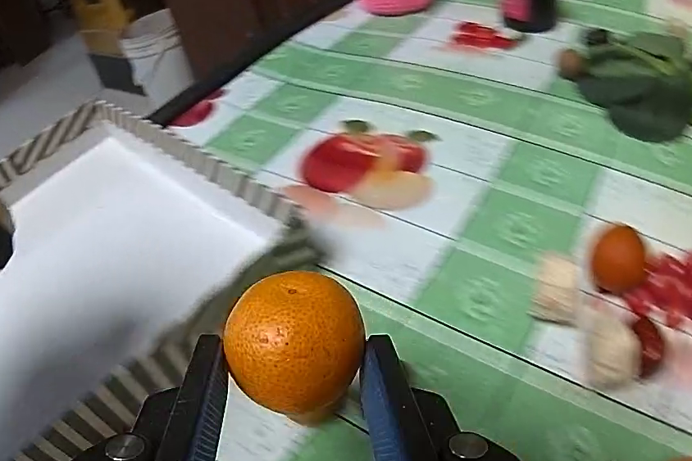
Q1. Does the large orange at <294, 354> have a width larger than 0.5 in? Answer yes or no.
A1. Yes.

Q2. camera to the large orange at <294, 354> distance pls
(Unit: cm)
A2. Roughly 10.7 cm.

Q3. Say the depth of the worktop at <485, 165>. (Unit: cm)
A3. Roughly 27.8 cm.

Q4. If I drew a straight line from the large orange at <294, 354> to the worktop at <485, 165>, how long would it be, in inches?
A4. Roughly 8.5 in.

